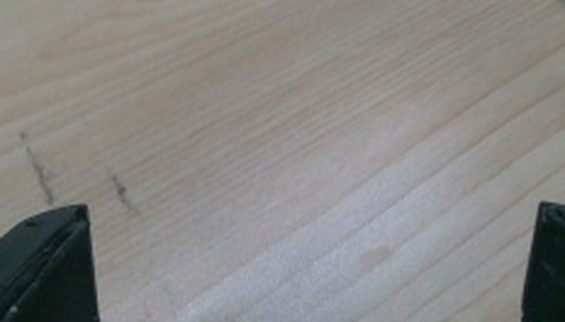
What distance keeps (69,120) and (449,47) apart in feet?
0.409

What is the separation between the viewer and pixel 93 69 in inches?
7.04

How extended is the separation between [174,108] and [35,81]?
0.051 m

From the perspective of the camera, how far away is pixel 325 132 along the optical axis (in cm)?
16.3

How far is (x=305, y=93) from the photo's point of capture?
17.0 centimetres

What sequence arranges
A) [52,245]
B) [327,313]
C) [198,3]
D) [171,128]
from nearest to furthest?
1. [52,245]
2. [327,313]
3. [171,128]
4. [198,3]

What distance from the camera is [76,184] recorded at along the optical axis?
0.161 metres

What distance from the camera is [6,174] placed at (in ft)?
0.538

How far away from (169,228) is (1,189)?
0.188 feet

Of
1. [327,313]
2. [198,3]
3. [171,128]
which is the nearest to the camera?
[327,313]

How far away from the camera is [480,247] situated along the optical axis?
146 mm

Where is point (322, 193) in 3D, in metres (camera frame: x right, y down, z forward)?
(0.011, 0.010, 0.155)

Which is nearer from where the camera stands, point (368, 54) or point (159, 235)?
point (159, 235)

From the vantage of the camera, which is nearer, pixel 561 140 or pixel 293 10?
pixel 561 140

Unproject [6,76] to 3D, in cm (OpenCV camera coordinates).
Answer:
(-9.6, -2.9, 18.0)

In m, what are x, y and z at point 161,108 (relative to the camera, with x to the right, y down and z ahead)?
(-0.039, -0.017, 0.171)

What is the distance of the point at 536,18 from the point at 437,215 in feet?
0.251

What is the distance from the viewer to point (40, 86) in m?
0.177

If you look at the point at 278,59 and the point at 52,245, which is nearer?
the point at 52,245

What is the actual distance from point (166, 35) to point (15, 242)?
0.120 meters

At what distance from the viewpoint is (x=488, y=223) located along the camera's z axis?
0.149 m

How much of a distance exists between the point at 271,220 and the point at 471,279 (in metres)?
0.056

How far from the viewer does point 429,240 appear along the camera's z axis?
0.147 m
